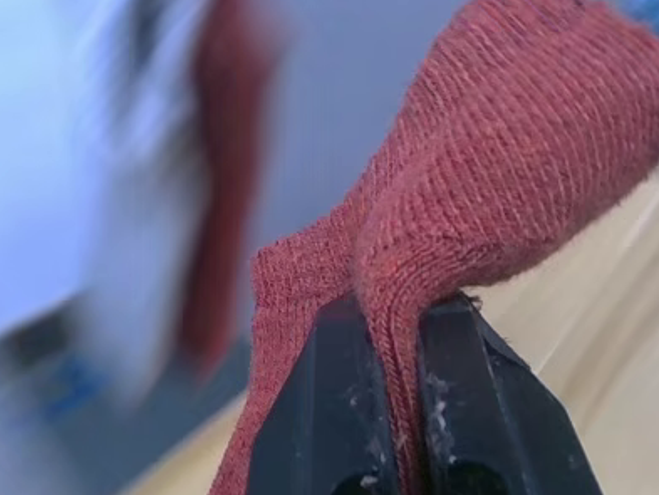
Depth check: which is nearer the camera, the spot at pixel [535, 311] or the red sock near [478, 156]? The closer one is the red sock near [478, 156].
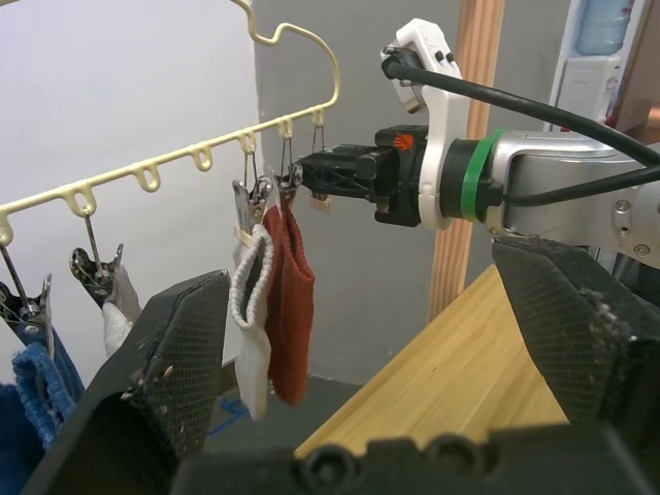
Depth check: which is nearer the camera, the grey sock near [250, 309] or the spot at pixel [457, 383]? The closer one is the grey sock near [250, 309].
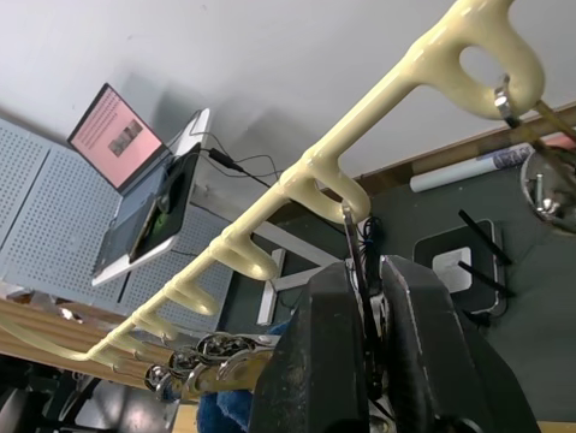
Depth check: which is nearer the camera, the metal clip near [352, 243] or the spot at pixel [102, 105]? The closer one is the metal clip near [352, 243].
